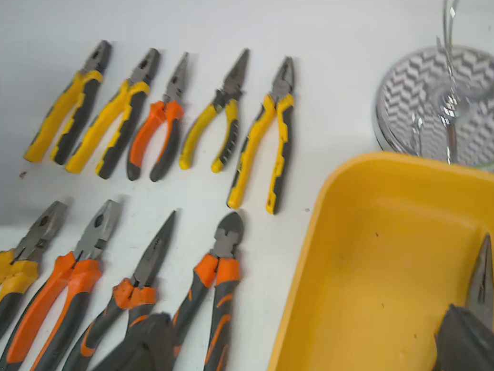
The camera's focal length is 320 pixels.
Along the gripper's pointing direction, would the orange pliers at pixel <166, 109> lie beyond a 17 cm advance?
Yes

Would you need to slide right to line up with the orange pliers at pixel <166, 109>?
No

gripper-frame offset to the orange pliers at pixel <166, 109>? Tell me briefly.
It's 14.3 cm left, 5.2 cm down and 28.8 cm forward.

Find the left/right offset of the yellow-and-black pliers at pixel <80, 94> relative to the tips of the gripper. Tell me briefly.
It comes to 27.6 cm left.

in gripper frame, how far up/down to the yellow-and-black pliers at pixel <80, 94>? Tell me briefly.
Go 5.1 cm down.

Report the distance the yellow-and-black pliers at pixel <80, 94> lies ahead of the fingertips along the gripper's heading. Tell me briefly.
33.9 cm ahead.

